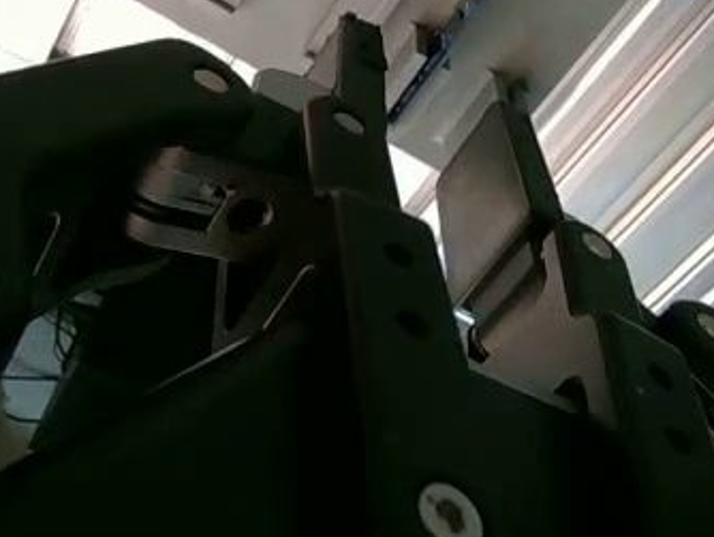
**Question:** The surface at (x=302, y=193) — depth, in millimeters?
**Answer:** 109

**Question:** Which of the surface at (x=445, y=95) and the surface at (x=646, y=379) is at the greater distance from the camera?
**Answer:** surface at (x=445, y=95)

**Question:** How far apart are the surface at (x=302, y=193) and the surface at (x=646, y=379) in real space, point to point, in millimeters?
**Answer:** 47

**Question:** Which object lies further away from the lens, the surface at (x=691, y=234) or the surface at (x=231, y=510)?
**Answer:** surface at (x=691, y=234)

